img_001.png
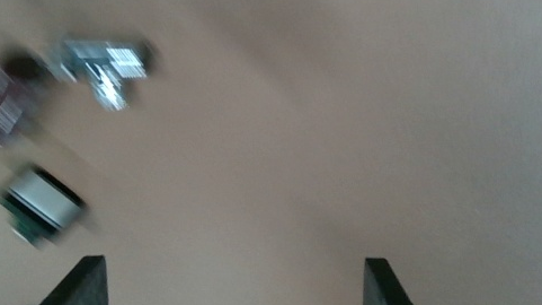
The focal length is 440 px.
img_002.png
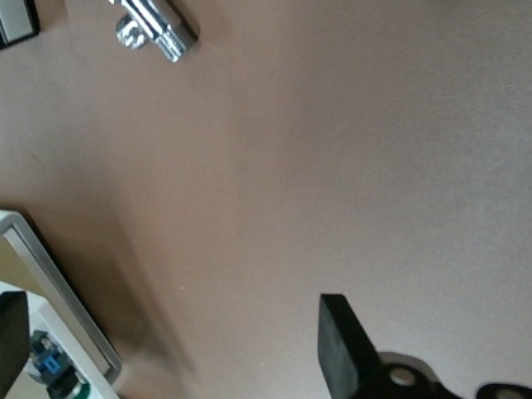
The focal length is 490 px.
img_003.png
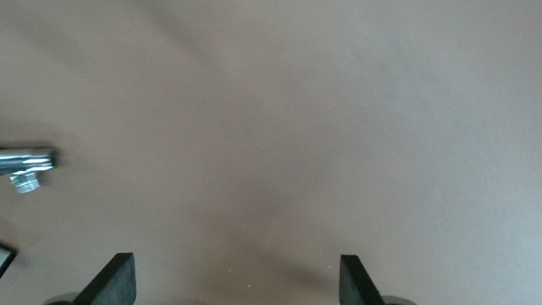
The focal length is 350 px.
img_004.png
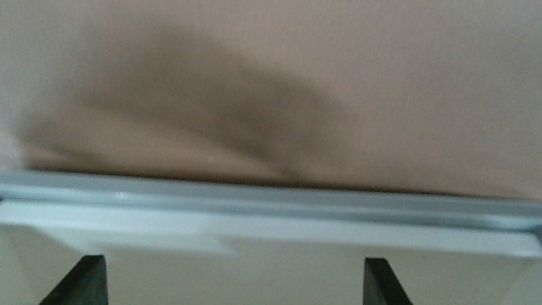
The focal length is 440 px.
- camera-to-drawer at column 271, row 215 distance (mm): 196
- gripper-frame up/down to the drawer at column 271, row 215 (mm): 15 up
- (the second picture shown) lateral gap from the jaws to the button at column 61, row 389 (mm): 124 to the left
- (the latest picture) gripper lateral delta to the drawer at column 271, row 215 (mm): 14 to the right
